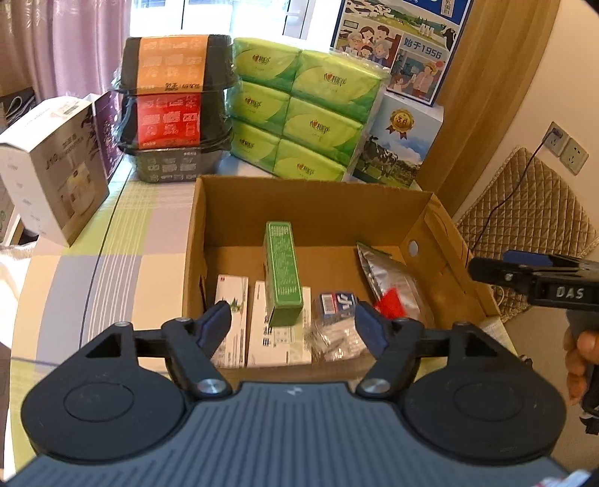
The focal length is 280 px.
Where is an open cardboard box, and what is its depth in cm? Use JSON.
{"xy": [310, 207], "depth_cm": 36.8}
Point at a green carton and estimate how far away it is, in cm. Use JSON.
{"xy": [282, 275], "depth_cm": 29.7}
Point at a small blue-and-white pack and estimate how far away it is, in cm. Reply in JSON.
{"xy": [336, 302], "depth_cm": 34.6}
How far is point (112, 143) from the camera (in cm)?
41.4
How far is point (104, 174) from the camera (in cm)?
38.5
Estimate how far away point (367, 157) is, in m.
0.548
